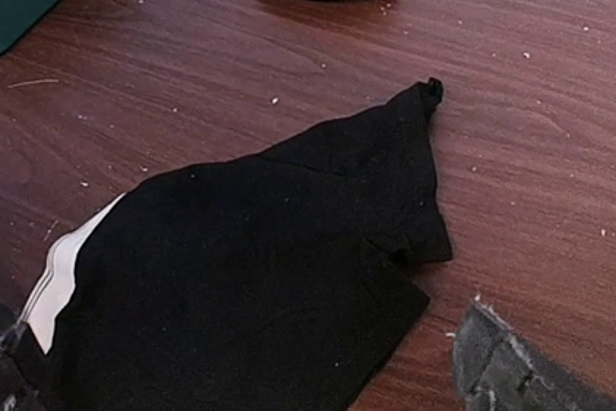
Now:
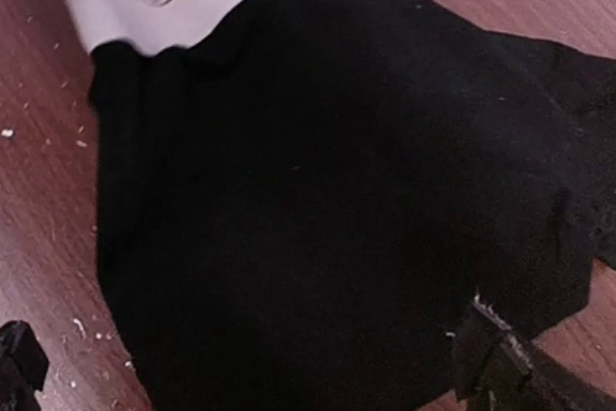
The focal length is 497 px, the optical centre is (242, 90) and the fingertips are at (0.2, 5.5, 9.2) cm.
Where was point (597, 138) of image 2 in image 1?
[387, 173]
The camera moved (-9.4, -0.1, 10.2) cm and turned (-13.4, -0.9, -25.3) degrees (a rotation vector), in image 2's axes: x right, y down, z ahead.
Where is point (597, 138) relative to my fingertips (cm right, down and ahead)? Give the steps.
Same point in image 1: (387, 173)
Lens distortion: too large to triangulate
Depth by eye ≈ 22.0 cm
Right of the camera ≈ 19.2 cm
Down from the camera ≈ 2.6 cm
Offset = (right, down, depth) - fingertips = (19.2, 2.6, 22.0) - (0.2, 5.5, 9.2) = (19.0, -2.9, 12.8) cm
Between the fingers? no
